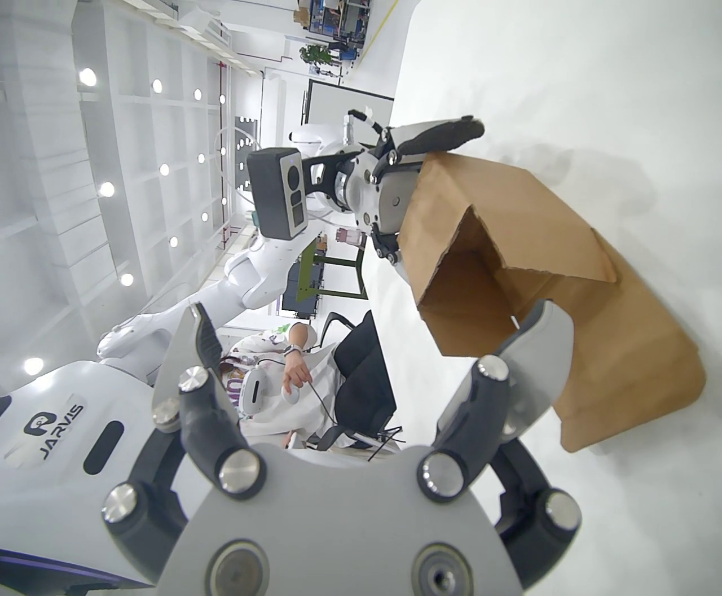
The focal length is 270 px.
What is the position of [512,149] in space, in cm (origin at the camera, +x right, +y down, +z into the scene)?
(12.8, -10.9, 21.9)

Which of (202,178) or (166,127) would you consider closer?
(166,127)

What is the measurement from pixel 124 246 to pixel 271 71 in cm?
435.3

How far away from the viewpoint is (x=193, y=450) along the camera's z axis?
0.061 metres

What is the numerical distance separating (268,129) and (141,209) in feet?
9.425

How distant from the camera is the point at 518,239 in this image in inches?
4.98

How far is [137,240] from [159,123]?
209.9cm

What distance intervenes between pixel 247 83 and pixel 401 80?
21.841ft

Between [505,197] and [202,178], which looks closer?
[505,197]

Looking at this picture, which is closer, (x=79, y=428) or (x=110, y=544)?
(x=110, y=544)

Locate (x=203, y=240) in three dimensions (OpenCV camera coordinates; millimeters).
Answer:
(-3646, -940, 6190)

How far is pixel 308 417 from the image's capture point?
3.131 ft

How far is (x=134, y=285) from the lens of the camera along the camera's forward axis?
15.092ft

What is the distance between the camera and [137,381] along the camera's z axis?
1.323 ft

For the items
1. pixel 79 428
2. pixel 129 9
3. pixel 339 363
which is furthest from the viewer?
pixel 129 9

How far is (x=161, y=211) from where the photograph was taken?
4.862 meters

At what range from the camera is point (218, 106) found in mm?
5647

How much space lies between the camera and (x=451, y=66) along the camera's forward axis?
33.4cm

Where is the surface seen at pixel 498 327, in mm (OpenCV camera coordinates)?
(97, 33, 185)

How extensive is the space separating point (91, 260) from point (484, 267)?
18.347ft

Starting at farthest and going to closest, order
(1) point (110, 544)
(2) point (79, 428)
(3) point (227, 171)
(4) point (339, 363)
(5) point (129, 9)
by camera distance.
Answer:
(3) point (227, 171), (5) point (129, 9), (4) point (339, 363), (2) point (79, 428), (1) point (110, 544)

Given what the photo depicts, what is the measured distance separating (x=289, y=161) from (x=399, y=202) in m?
0.100

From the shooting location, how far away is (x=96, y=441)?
30.0 centimetres
